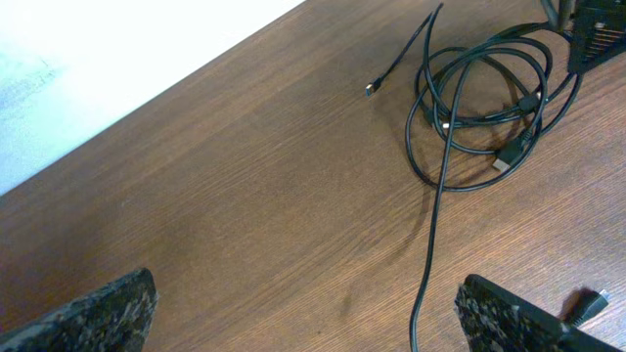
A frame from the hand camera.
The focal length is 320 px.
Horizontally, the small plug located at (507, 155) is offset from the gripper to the right.
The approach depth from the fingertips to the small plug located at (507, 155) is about 27.0 cm.
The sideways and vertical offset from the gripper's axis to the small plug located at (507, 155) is 22.5 cm right and 6.7 cm down.
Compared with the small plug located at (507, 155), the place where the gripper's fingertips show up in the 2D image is lower.
